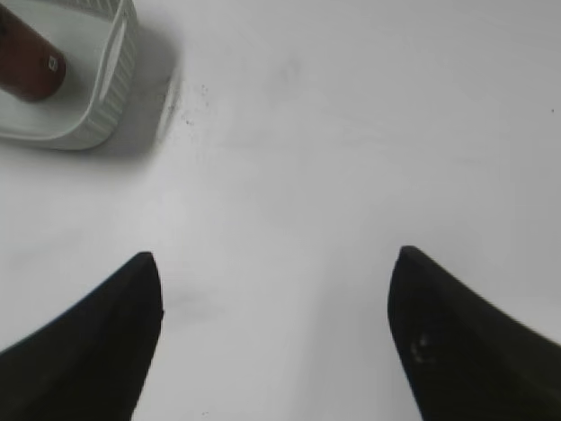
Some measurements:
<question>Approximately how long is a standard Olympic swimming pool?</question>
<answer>A standard Olympic swimming pool is 50 metres long.</answer>
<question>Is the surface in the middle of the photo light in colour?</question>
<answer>Yes, the surface in the middle of the photo is light in colour.</answer>
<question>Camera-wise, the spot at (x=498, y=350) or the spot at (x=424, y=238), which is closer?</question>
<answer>The spot at (x=498, y=350)</answer>
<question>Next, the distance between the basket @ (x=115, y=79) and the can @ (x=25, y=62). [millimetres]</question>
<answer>69 mm</answer>
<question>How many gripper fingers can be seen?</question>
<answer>Two gripper fingers.</answer>
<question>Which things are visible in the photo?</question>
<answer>The photo shows a pale surface, part of a light-coloured container with a reddish-brown object in it, and two dark gripper fingers.</answer>
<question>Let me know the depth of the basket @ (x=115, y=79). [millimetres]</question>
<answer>333 mm</answer>
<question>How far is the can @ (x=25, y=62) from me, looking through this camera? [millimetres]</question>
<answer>334 mm</answer>
